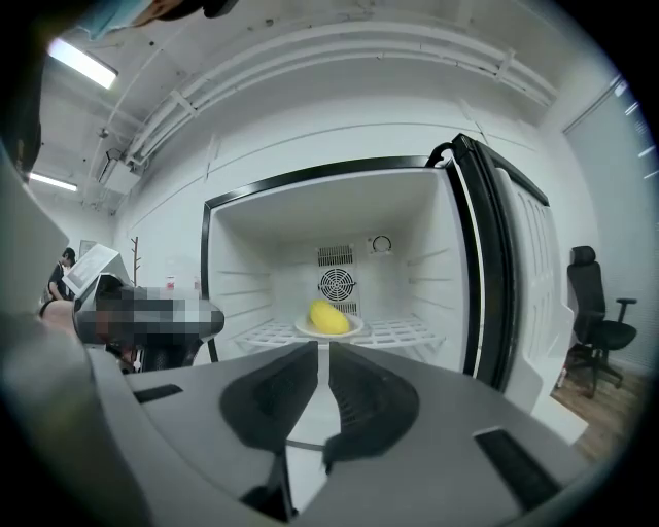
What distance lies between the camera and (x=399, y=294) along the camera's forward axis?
35.1 cm

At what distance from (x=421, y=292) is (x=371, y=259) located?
0.142m

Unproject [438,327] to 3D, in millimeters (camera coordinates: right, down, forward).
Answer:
(178, 101, 204)

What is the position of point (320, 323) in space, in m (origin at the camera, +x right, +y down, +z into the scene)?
(-0.007, 0.099, 0.248)

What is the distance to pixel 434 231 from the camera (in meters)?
0.205

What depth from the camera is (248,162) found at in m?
0.983

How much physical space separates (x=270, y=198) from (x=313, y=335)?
0.219 m

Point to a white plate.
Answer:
(306, 325)

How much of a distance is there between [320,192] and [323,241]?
0.190 metres

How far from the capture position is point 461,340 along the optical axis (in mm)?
147

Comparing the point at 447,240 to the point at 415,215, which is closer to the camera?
the point at 447,240

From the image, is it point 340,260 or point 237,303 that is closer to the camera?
point 237,303

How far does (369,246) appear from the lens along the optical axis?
376mm

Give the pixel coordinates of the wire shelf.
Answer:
(413, 331)

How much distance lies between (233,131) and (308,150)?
3.326 feet

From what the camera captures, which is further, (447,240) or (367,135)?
(367,135)

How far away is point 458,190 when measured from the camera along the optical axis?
0.505ft

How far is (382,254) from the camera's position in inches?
14.46

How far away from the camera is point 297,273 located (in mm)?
409
